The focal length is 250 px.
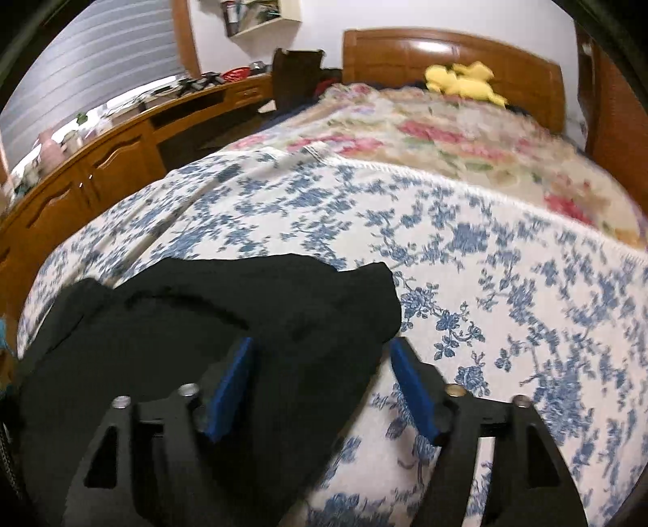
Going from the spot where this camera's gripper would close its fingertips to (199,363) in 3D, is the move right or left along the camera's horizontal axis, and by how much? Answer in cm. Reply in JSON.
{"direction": "left", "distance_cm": 7.7}

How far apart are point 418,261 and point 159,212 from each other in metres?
0.407

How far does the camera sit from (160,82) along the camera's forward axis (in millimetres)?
1017

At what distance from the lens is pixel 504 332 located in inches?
6.28

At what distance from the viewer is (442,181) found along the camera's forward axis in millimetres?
333

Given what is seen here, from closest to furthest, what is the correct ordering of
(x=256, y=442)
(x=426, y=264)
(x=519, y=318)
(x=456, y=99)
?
(x=256, y=442) → (x=519, y=318) → (x=426, y=264) → (x=456, y=99)

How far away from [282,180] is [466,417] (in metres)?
0.379

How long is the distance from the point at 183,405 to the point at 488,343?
192mm

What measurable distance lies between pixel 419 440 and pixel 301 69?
4.384 feet

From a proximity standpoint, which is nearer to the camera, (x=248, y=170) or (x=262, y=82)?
(x=248, y=170)

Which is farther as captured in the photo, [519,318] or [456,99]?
[456,99]

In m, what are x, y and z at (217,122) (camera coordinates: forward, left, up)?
(1.146, 0.554, 0.828)

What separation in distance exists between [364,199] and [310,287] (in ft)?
0.607

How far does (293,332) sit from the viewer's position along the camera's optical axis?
0.486ft

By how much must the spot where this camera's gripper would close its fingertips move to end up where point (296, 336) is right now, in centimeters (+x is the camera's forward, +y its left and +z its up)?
(1.7, 1.4, 0.0)

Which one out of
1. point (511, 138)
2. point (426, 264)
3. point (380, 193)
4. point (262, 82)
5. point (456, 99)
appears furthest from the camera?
point (262, 82)

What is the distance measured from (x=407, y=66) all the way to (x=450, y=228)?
1.488 meters

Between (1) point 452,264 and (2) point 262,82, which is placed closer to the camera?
(1) point 452,264

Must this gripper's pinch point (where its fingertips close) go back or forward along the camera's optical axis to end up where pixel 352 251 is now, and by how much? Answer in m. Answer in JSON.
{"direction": "forward", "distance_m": 0.122}

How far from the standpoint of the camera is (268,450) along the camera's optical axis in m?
0.106

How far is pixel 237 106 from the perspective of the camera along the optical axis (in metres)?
1.196

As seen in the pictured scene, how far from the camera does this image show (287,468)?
102mm

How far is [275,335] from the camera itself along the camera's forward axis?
0.146m

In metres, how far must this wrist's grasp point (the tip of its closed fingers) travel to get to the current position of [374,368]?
0.042

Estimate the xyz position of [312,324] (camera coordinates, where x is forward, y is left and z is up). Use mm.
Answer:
(152, 4, -30)

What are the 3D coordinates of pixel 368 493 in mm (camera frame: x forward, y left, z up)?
(101, -27, -119)

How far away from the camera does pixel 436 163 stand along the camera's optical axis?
1.282 ft
